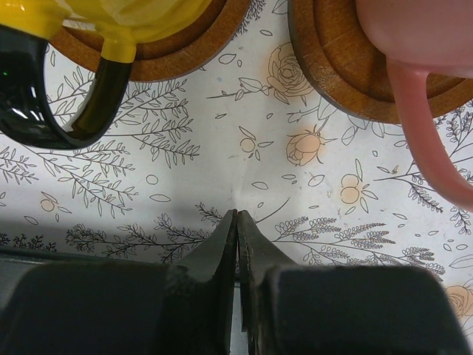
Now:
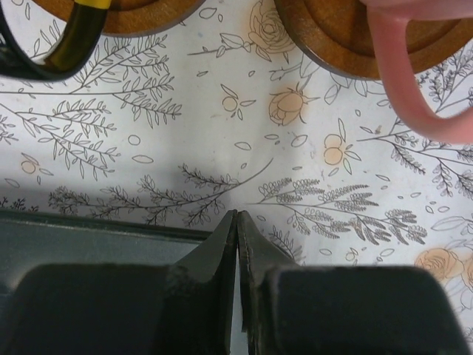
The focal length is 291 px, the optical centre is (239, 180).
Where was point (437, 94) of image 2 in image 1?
[455, 135]
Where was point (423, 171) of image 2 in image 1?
[440, 209]
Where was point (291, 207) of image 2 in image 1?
[307, 245]
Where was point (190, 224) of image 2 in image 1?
hidden
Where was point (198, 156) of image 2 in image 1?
[215, 195]
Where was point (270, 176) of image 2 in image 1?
[286, 215]
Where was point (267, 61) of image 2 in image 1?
[285, 103]
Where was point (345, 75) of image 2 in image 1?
[362, 117]
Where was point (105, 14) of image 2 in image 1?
[130, 68]
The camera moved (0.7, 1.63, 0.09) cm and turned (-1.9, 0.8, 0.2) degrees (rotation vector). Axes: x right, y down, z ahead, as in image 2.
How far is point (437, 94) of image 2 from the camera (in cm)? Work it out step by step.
Same point in image 1: (455, 135)
Lens distortion: small
Without the rotation = (455, 135) rotated by (1.9, -0.8, -0.2) degrees = (450, 125)
Disparity in y = 125 - 94 = 31 px
Pixels from centre = 125 - 180 = -55 px
Depth = (focal length * move down - pixels from centre * move ahead) / disparity = (291 * 1.63 - (-55) * 0.09) / 31 = (474.33 - (-4.95)) / 31 = 479.28 / 31 = 15.5 cm
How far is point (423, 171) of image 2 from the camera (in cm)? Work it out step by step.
Same point in image 1: (440, 209)
Lens distortion: small
Without the rotation = (440, 209) rotated by (1.9, -0.8, -0.2) degrees = (434, 198)
Disparity in y = 198 - 171 = 27 px
Pixels from centre = 198 - 180 = 18 px
Depth = (focal length * move down - pixels from centre * move ahead) / disparity = (291 * 1.63 - 18 * 0.09) / 27 = (474.33 - 1.62) / 27 = 472.71 / 27 = 17.5 cm
